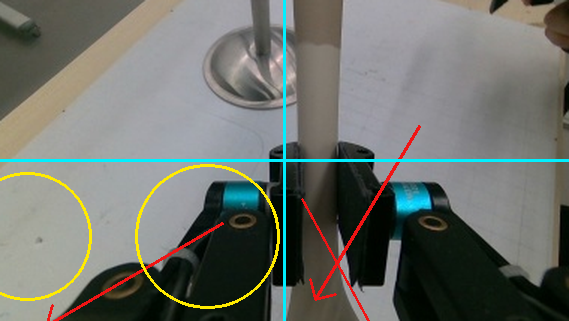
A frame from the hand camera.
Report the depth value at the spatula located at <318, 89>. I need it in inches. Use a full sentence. The depth of the spatula located at <318, 89> is 3.7 in.
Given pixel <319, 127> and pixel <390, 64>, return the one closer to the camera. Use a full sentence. For pixel <319, 127> versus pixel <390, 64>, closer to the camera is pixel <319, 127>.
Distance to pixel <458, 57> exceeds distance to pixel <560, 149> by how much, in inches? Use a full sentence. The range offset of pixel <458, 57> beyond pixel <560, 149> is 2.8 in.
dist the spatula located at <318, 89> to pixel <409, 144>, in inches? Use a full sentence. The vector from the spatula located at <318, 89> to pixel <409, 144> has a length of 10.8 in.
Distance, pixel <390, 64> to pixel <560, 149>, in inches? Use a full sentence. A string stretched from pixel <390, 64> to pixel <560, 149> would measure 8.0 in.
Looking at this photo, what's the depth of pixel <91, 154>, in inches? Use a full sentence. In this image, the depth of pixel <91, 154> is roughly 13.1 in.
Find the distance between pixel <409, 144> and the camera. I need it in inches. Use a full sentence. Measured from the camera, pixel <409, 144> is 13.4 in away.
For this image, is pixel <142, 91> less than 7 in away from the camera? no
